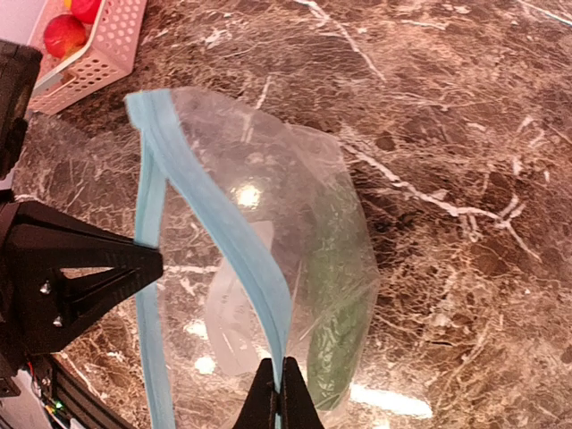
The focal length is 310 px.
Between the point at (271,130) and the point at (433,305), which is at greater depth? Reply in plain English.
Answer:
The point at (271,130) is the farther one.
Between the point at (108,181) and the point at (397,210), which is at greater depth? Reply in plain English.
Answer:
The point at (108,181) is the farther one.
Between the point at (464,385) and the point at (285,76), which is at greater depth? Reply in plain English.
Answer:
The point at (285,76) is the farther one.
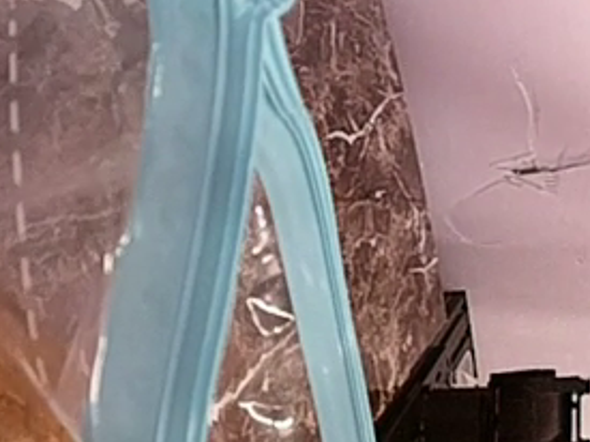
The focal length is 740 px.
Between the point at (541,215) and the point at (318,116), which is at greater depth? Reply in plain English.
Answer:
The point at (541,215) is the farther one.
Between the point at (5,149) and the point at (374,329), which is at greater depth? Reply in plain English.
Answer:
The point at (374,329) is the farther one.
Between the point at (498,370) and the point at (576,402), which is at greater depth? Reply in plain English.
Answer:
The point at (498,370) is the farther one.
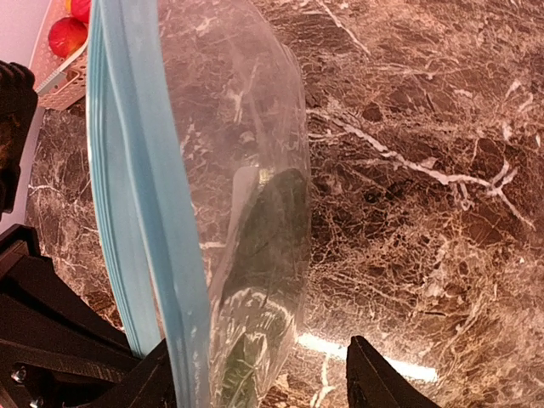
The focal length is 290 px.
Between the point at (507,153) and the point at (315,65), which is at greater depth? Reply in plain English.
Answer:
The point at (315,65) is the farther one.
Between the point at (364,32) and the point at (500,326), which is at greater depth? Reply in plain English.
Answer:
The point at (364,32) is the farther one.
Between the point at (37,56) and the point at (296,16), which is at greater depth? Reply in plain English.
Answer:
The point at (37,56) is the farther one.
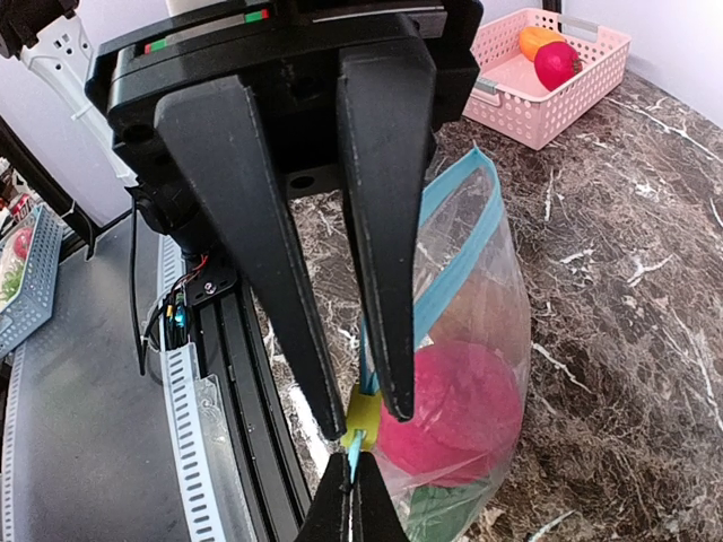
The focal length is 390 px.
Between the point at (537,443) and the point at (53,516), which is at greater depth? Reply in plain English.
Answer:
The point at (53,516) is the farther one.
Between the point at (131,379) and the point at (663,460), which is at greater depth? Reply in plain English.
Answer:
The point at (131,379) is the farther one.
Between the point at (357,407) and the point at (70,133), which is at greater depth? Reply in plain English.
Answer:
The point at (70,133) is the farther one.
